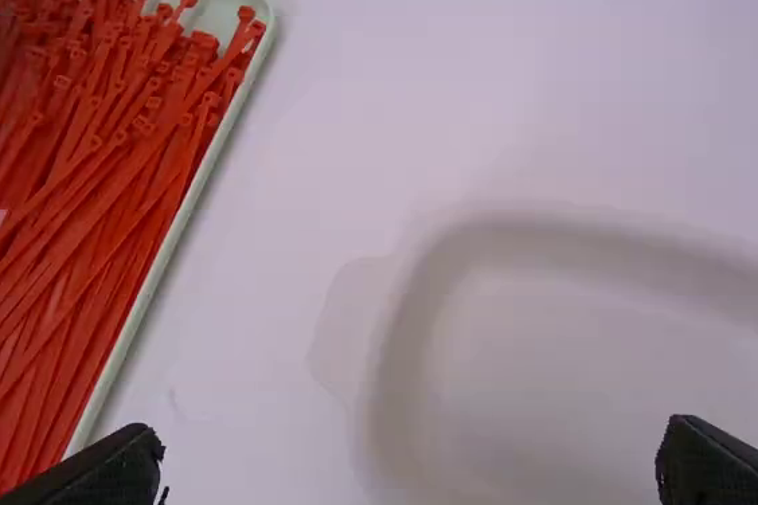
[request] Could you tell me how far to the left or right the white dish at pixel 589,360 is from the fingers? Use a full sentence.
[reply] The TCP must translate sideways to align with the white dish at pixel 589,360, by 81 mm right.
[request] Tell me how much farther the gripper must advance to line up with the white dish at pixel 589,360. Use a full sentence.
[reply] Depth-wise, along the approach, the white dish at pixel 589,360 lies in front of the fingers by 125 mm.
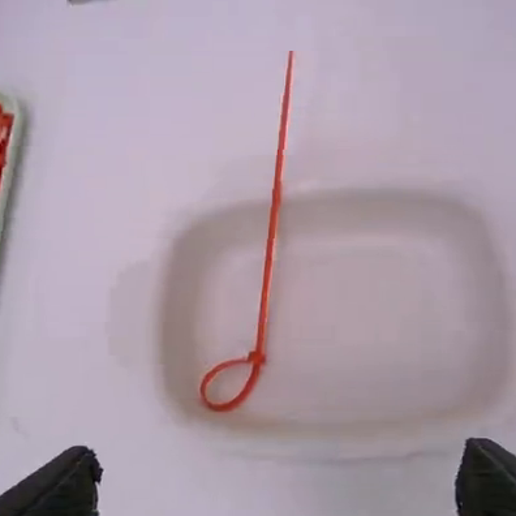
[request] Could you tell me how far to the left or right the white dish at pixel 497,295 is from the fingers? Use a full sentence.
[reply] The TCP must translate sideways to align with the white dish at pixel 497,295, by 113 mm right.
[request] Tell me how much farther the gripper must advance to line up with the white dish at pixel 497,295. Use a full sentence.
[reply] Depth-wise, along the approach, the white dish at pixel 497,295 lies in front of the fingers by 166 mm.
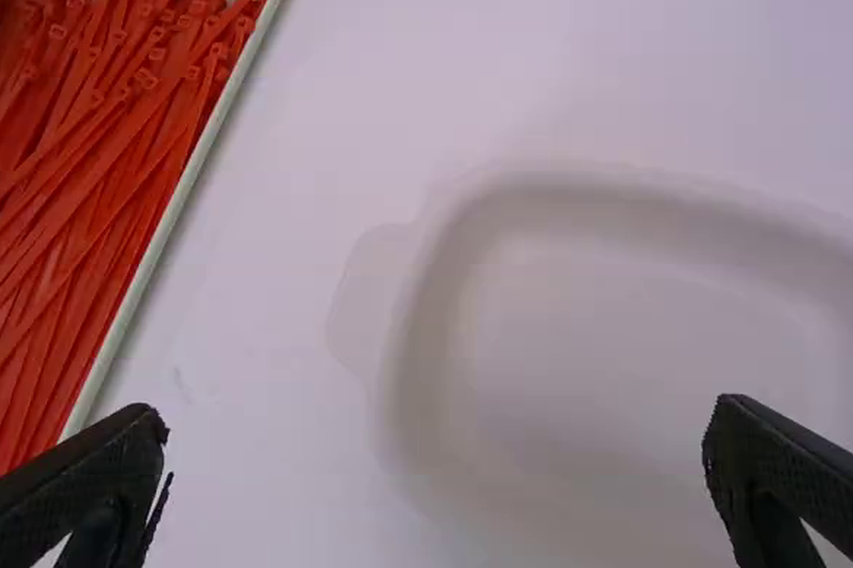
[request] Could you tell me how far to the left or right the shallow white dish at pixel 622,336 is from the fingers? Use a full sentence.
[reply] The TCP must translate sideways to align with the shallow white dish at pixel 622,336, by 78 mm right.
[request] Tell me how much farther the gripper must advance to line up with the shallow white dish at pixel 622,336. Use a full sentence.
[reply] Depth-wise, along the approach, the shallow white dish at pixel 622,336 lies in front of the fingers by 125 mm.
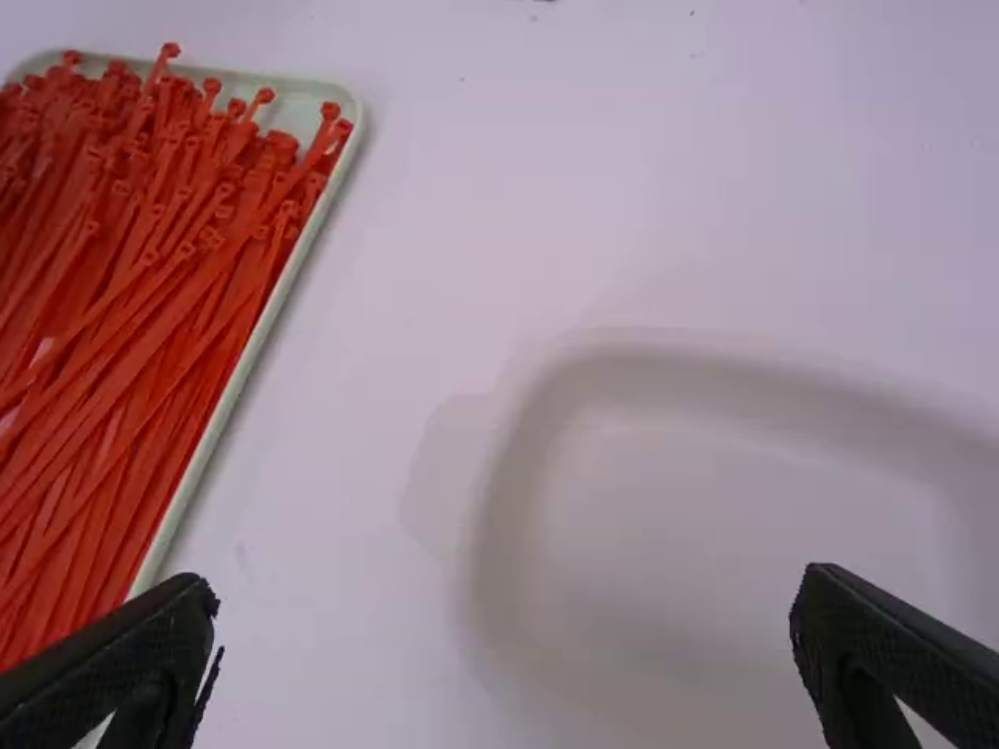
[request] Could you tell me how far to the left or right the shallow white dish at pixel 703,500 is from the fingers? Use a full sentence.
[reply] The TCP must translate sideways to align with the shallow white dish at pixel 703,500, by 78 mm right.
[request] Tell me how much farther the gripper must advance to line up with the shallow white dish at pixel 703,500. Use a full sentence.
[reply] Depth-wise, along the approach, the shallow white dish at pixel 703,500 lies in front of the fingers by 127 mm.
